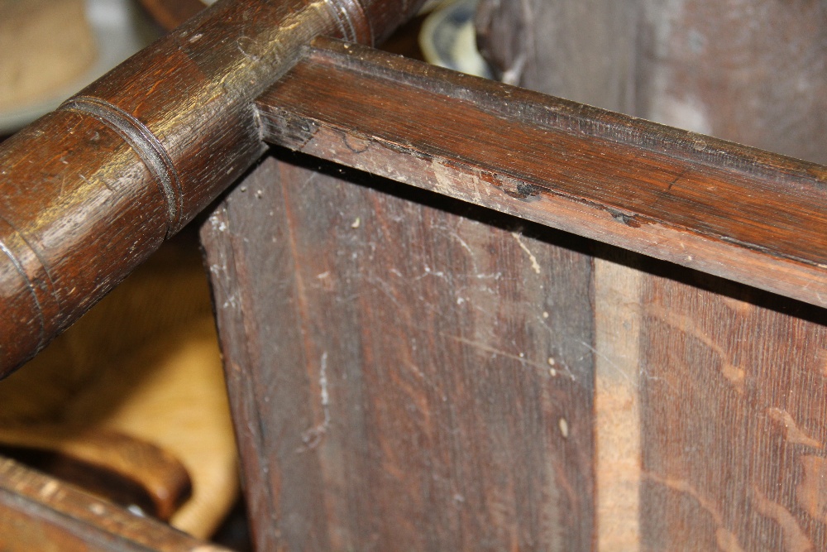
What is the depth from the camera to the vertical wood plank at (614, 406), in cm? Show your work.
Edge pixels: (618, 264), (618, 551)
True size parallel to the image plane ≈ 9.8 cm
Apparent size = 551 - 264 = 287 px
Focal length ≈ 2550 px
Depth = focal length * true size / apparent size = 2550 * 9.8 / 287 = 87.1 cm
